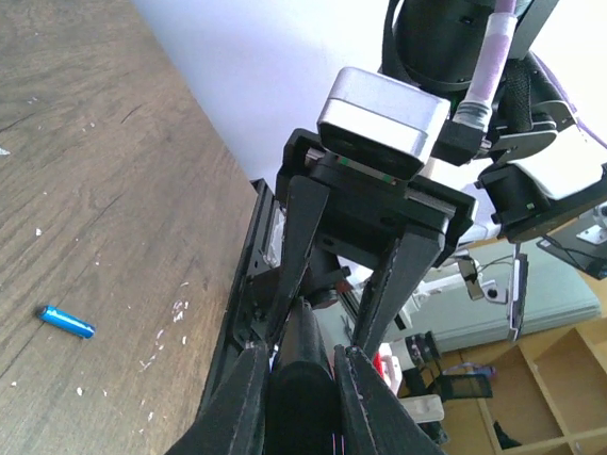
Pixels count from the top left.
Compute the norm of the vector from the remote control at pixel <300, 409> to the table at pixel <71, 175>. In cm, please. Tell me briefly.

Around 38.9 cm, point to point.

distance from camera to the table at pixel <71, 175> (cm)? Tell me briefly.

Approximately 38.4 cm.

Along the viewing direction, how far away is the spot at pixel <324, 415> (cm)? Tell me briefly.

Approximately 6.4 cm.

